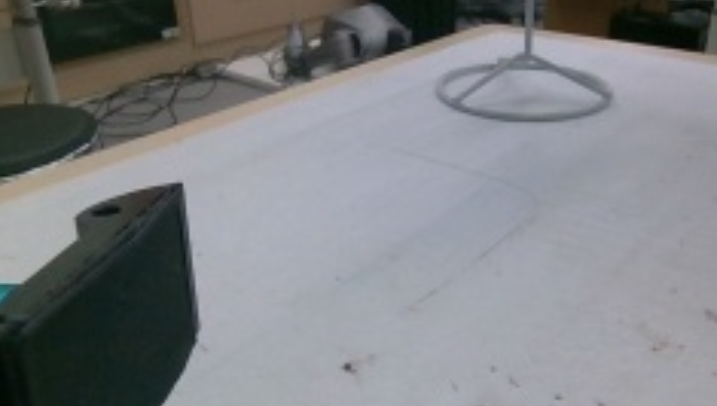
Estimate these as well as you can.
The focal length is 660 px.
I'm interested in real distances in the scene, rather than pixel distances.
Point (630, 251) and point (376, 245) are 11.9 cm apart.
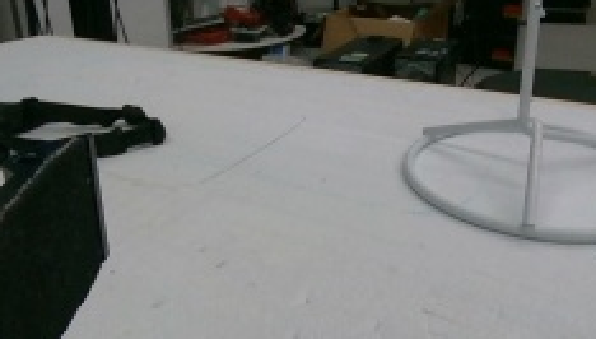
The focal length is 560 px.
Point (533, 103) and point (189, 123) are 25.1 cm apart.
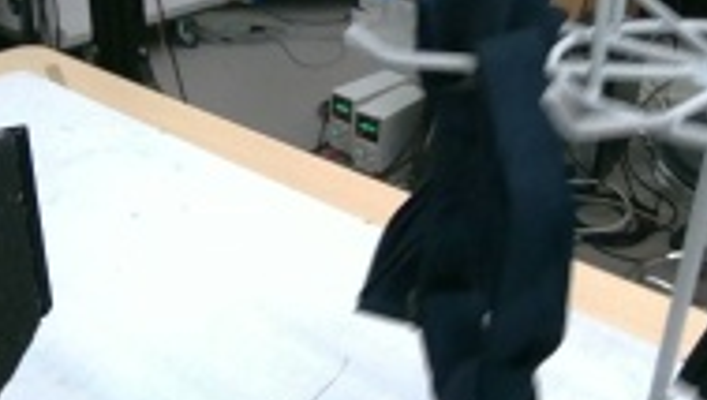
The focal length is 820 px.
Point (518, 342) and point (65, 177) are 44.3 cm apart.
